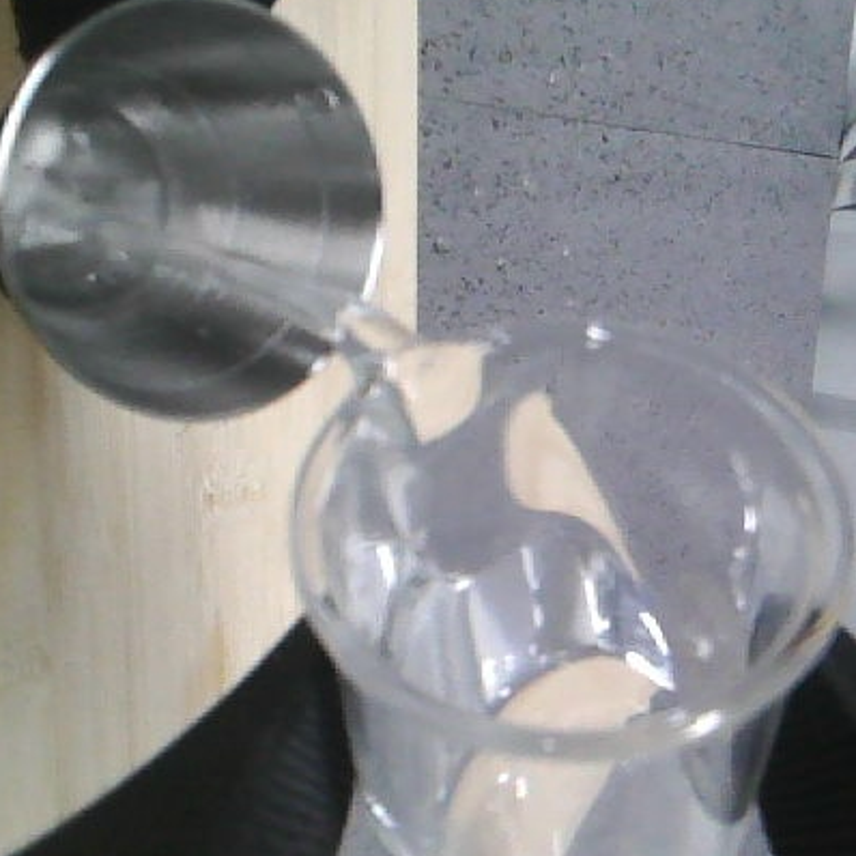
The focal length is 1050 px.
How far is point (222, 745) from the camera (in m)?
0.084
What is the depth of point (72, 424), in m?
0.246
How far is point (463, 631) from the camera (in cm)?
12.5
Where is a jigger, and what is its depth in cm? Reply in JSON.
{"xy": [183, 205], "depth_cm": 12.4}
